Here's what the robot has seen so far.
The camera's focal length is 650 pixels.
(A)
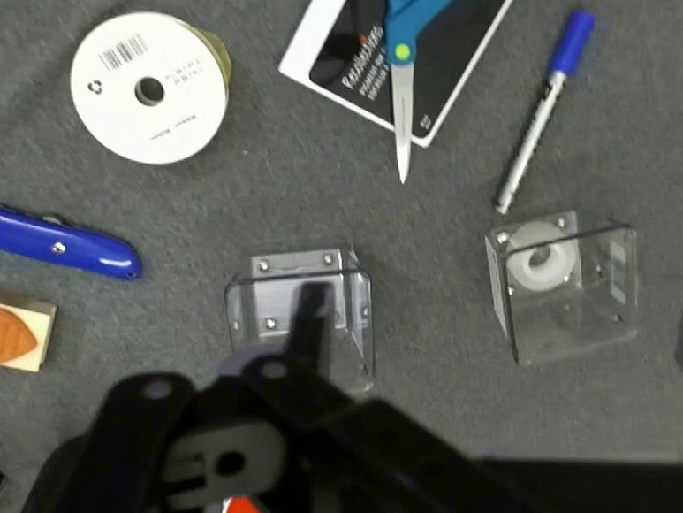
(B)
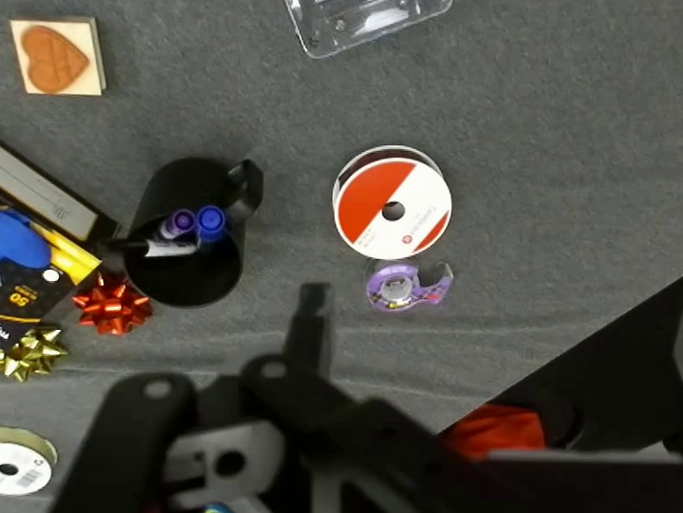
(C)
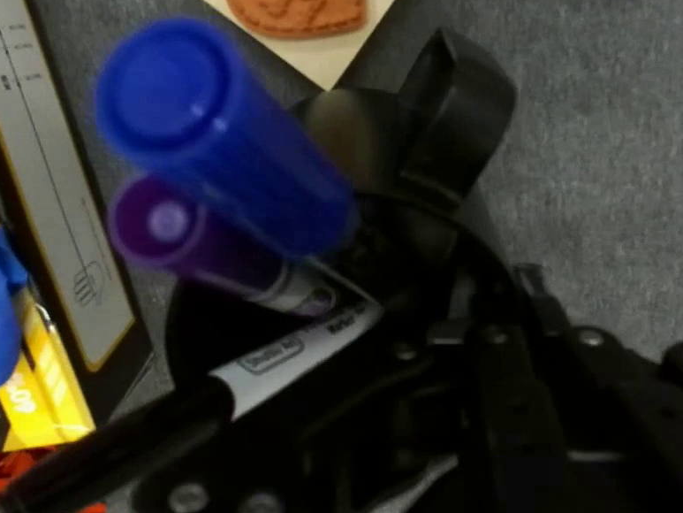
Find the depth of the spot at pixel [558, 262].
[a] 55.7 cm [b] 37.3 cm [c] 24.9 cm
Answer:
[c]
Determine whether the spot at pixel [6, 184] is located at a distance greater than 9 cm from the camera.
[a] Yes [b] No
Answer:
[a]
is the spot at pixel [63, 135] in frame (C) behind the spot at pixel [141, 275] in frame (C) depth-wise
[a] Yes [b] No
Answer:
[b]
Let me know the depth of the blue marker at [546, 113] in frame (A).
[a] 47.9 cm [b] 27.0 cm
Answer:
[a]
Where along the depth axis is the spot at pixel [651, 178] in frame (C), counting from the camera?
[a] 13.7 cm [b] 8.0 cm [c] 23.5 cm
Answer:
[c]
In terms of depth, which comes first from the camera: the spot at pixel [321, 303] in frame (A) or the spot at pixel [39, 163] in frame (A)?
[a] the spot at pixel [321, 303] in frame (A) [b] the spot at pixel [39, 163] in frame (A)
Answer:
[a]
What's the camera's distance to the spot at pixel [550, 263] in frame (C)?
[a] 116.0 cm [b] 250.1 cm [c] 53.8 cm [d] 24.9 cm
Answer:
[d]
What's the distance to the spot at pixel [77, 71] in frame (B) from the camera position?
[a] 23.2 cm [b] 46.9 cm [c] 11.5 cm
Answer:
[b]
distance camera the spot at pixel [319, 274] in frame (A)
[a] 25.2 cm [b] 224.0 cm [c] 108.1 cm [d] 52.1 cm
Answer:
[d]
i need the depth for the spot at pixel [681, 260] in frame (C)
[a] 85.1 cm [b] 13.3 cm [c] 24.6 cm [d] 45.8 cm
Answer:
[c]
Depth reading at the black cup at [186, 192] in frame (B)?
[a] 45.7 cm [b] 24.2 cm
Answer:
[a]
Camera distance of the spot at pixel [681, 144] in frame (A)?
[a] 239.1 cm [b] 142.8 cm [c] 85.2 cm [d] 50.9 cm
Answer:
[d]
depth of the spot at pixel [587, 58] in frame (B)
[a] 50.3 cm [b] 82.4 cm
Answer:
[a]
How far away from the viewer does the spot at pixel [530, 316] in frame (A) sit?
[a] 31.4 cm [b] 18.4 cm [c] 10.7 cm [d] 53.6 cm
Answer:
[d]
